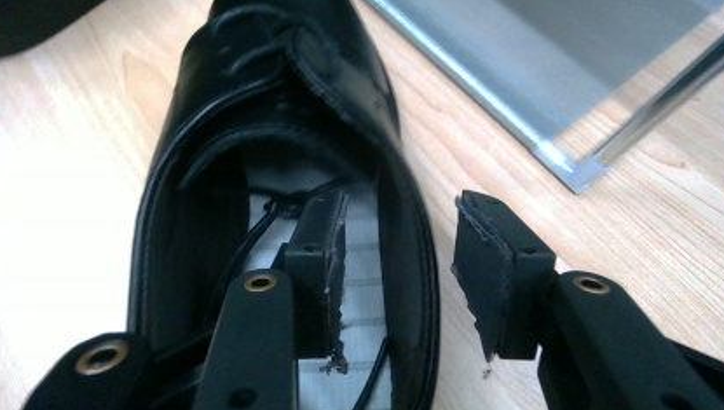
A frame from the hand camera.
The nearer to the camera, of the spot at (98, 56) and the spot at (238, 93), is the spot at (238, 93).
In camera coordinates, the spot at (569, 25) has a depth of 10.8 inches.
Measured from the camera, the closer of the spot at (513, 58) and the pale insole seen at (365, 285) is the pale insole seen at (365, 285).
